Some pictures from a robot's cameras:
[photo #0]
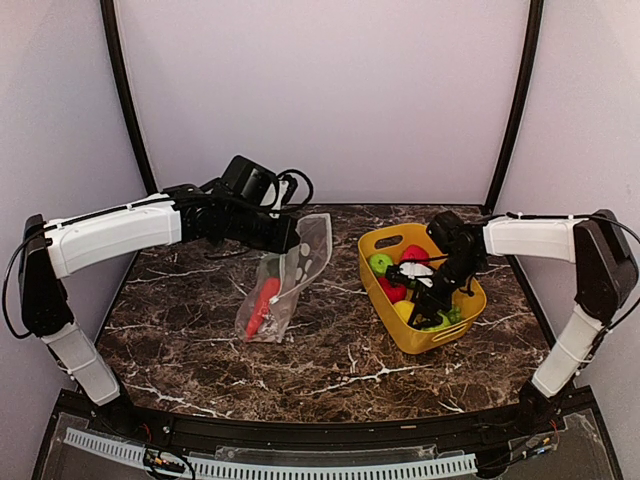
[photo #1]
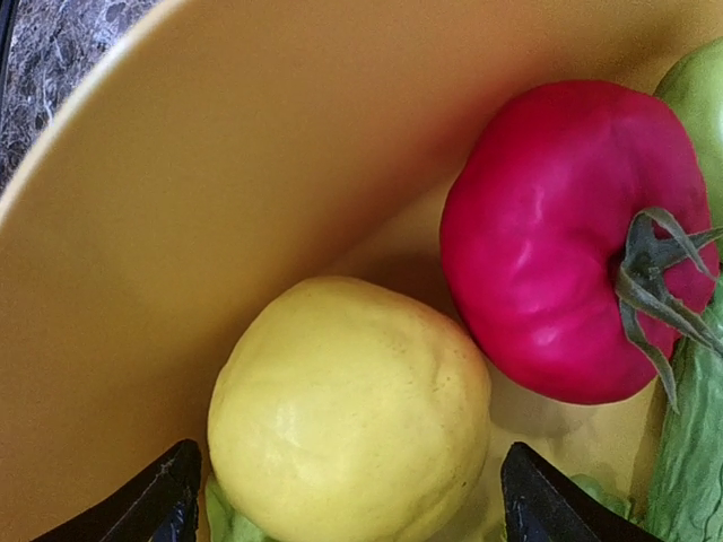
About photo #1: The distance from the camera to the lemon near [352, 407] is 71 mm.
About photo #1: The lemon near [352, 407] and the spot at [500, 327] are 34 mm apart.
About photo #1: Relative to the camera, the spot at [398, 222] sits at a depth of 125 mm.
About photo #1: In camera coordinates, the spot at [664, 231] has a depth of 61 mm.
